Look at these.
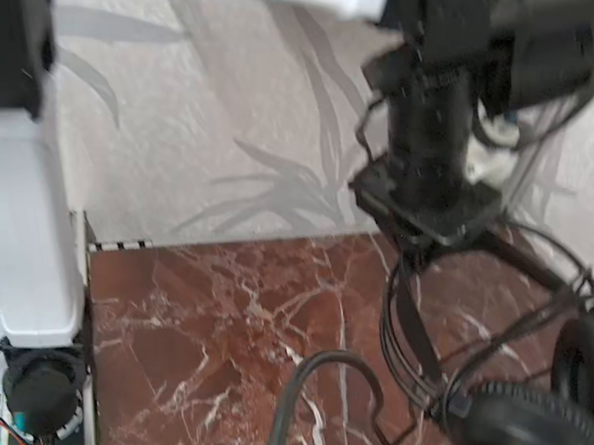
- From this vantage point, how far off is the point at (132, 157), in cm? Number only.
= 74.5
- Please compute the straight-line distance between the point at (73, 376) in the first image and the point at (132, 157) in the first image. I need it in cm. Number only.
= 37.1
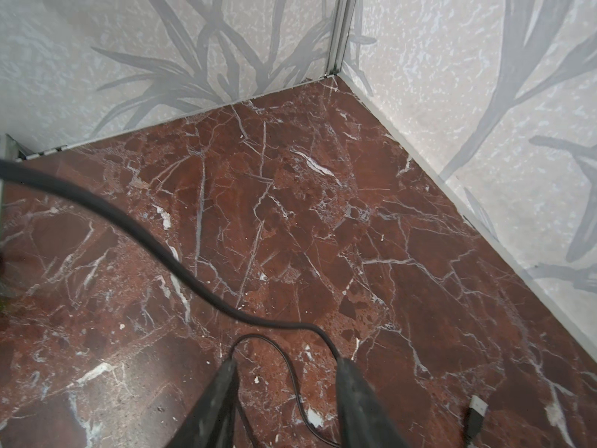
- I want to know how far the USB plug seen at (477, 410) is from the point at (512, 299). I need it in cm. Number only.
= 16.6
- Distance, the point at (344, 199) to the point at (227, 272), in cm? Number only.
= 23.3
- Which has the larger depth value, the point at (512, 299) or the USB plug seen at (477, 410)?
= point at (512, 299)
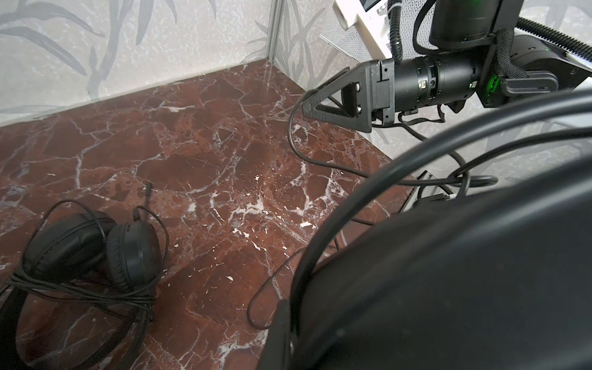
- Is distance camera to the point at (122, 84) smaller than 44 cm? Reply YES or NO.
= NO.
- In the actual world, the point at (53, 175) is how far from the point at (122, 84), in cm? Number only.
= 29.6
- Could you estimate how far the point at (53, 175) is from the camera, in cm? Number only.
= 43.3
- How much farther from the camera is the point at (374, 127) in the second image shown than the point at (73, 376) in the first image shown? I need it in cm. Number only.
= 11.2
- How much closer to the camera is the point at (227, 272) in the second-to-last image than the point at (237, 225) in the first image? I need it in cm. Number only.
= 50.1
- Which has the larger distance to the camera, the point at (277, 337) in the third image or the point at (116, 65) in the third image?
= point at (116, 65) in the third image
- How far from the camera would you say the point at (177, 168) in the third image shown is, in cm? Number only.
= 51.1
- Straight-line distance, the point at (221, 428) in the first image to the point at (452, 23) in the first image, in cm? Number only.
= 42.4
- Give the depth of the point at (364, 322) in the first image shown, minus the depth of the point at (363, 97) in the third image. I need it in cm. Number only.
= 47.1
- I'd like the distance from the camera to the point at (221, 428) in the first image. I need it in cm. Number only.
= 54.8
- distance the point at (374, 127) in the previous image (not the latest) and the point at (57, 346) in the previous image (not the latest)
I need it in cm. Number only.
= 62.9
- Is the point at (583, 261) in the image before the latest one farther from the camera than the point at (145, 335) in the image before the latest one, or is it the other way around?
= point at (583, 261) in the image before the latest one
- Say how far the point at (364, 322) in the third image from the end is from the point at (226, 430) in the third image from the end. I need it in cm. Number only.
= 24.5
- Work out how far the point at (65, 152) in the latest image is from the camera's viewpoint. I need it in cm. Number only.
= 46.5
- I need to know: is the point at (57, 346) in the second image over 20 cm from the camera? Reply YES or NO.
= YES.
